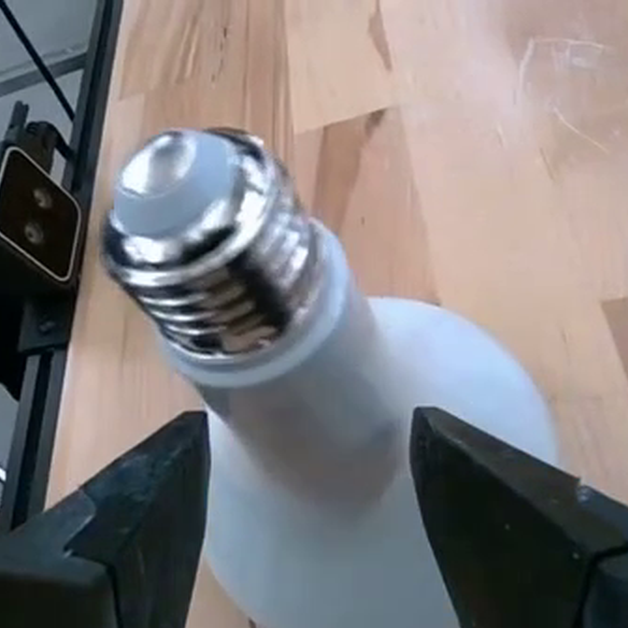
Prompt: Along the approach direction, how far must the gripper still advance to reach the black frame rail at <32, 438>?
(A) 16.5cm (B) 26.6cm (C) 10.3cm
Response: (C) 10.3cm

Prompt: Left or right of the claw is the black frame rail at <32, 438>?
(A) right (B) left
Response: (B) left

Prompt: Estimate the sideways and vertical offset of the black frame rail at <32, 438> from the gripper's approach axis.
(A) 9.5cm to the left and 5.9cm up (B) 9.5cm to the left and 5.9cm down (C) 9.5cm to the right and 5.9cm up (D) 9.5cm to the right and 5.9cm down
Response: (B) 9.5cm to the left and 5.9cm down

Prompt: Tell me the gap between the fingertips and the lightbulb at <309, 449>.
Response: 0.4cm

